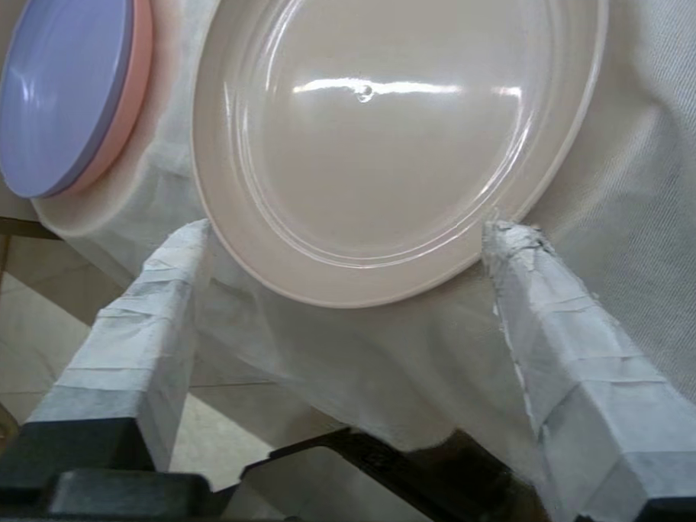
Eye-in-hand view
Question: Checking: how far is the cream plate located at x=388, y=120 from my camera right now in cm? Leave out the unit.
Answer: 21.9

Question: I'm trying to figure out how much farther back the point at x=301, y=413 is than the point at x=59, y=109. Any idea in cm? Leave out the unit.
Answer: 47.2

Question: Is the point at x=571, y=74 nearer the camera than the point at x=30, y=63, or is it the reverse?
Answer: point at x=571, y=74

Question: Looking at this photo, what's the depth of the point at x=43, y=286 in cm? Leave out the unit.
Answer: 143.0

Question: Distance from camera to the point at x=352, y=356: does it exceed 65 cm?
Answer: No.

